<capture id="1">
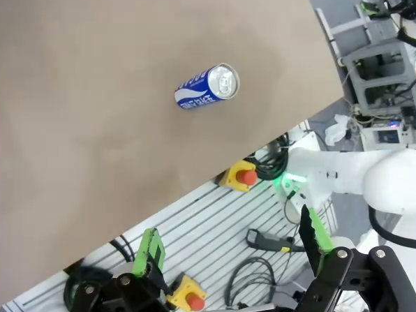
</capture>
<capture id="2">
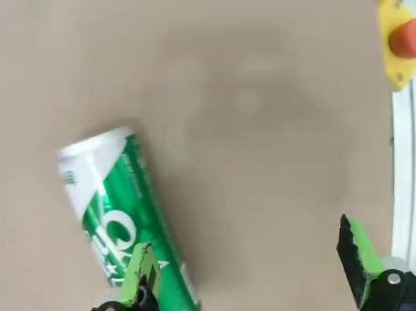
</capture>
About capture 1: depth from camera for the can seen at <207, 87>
About 34.2 cm from the camera.
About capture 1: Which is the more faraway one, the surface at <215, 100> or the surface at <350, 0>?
The surface at <350, 0> lies farther out.
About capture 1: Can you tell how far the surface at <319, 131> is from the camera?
It's roughly 201.2 cm from the lens.
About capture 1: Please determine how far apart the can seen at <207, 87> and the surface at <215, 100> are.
Estimated: 2.6 cm.
